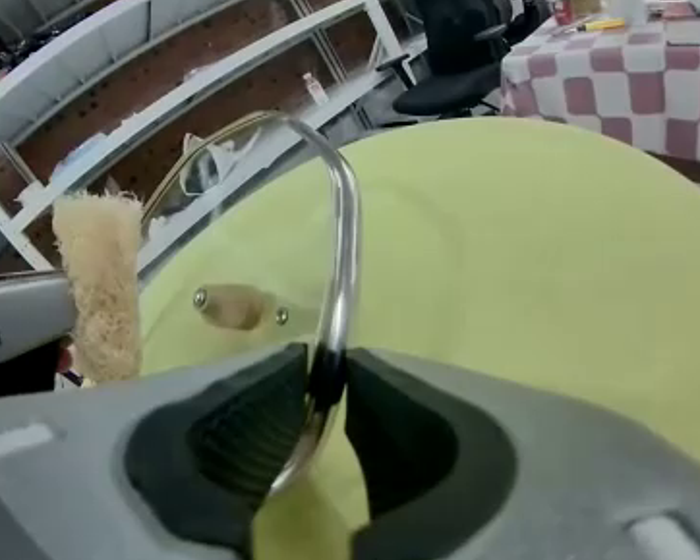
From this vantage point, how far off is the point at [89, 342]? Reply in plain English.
It's roughly 10.5 centimetres from the lens.

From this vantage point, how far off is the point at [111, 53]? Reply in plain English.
It's roughly 83.6 centimetres from the lens.

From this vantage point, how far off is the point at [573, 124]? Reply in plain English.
It's roughly 48.9 centimetres from the lens.

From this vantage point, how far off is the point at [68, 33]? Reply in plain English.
It's roughly 48.6 centimetres from the lens.

